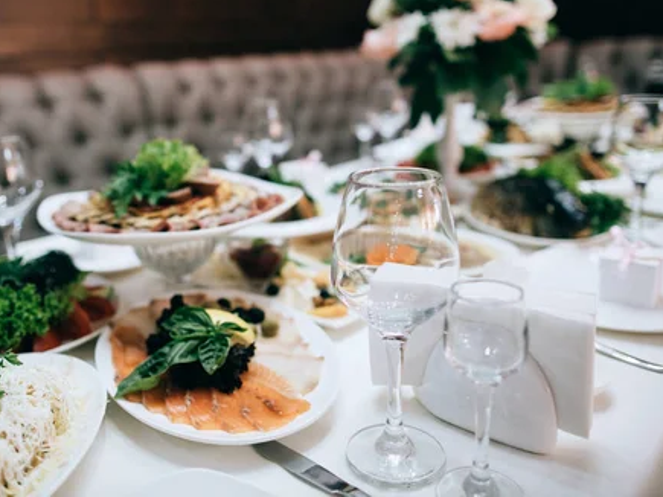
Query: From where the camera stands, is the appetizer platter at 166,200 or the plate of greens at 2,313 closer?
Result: The plate of greens.
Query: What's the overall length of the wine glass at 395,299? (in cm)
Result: Roughly 23.5 centimeters.
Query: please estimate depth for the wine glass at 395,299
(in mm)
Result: Roughly 586 millimeters.
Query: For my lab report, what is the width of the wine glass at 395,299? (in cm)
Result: Roughly 7.9 centimeters.
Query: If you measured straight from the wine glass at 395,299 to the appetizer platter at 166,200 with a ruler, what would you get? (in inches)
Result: Roughly 13.4 inches.
